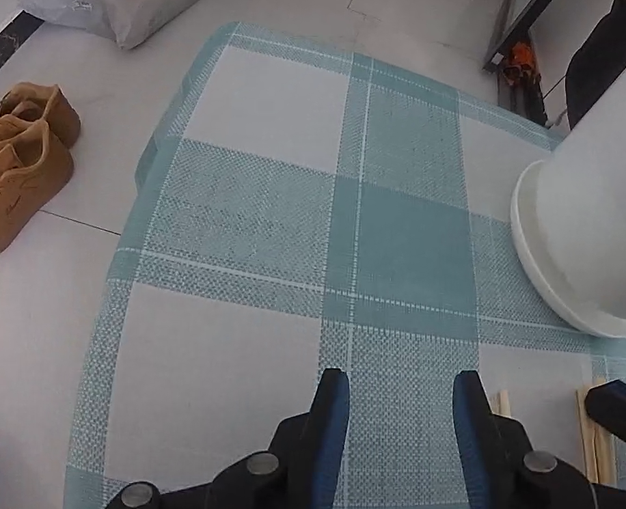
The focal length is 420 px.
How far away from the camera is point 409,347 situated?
165 mm

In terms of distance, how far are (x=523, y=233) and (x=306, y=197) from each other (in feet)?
0.344

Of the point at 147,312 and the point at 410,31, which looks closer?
the point at 147,312

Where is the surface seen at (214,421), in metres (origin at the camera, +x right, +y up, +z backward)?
(-0.036, -0.057, -0.136)

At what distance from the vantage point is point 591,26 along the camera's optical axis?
71.2cm

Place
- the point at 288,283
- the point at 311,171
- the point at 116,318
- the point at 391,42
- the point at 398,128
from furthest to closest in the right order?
the point at 391,42 → the point at 398,128 → the point at 311,171 → the point at 288,283 → the point at 116,318

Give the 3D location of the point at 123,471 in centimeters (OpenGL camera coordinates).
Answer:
(-6.9, -7.1, -12.0)

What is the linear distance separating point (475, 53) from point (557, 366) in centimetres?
110.1

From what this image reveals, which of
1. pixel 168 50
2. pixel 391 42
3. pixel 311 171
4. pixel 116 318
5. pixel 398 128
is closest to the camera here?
pixel 116 318

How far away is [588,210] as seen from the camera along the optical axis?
0.147 metres

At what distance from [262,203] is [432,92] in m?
0.137

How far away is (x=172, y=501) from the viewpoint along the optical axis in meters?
0.074

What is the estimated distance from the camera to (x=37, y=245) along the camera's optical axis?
0.555 metres

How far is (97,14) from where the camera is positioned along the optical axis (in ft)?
2.262

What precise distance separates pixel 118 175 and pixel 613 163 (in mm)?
676

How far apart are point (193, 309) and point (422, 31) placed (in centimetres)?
111.3

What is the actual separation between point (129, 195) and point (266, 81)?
49.7 cm

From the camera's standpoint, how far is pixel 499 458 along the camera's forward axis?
0.241 feet

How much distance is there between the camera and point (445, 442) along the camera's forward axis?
0.149 meters

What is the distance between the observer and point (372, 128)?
21.3 centimetres

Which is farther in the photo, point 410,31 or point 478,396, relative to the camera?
point 410,31

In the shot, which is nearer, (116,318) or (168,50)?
(116,318)

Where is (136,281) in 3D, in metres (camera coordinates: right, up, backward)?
(-0.068, -0.009, -0.150)
